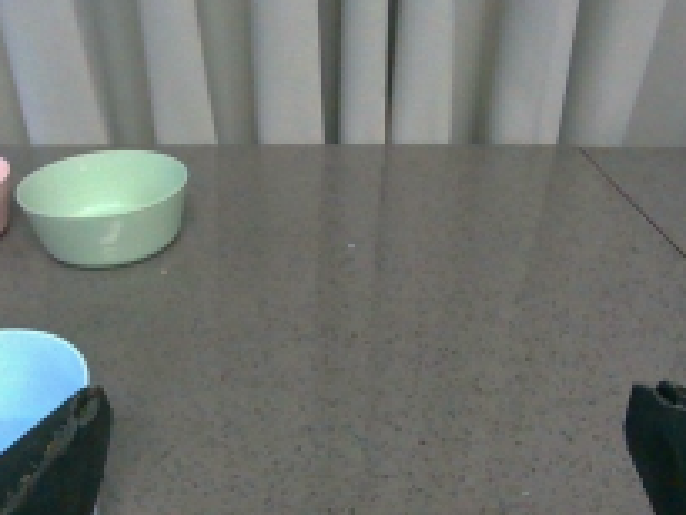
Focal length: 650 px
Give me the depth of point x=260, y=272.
42.0cm
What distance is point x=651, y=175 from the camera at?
57.6cm
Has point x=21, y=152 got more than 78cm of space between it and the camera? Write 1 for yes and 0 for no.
0
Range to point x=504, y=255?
44.9cm
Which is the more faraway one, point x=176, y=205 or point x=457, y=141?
Point x=457, y=141
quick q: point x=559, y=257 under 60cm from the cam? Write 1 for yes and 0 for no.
1
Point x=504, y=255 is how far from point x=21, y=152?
46.6cm
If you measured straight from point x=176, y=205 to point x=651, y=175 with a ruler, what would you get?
40.9cm
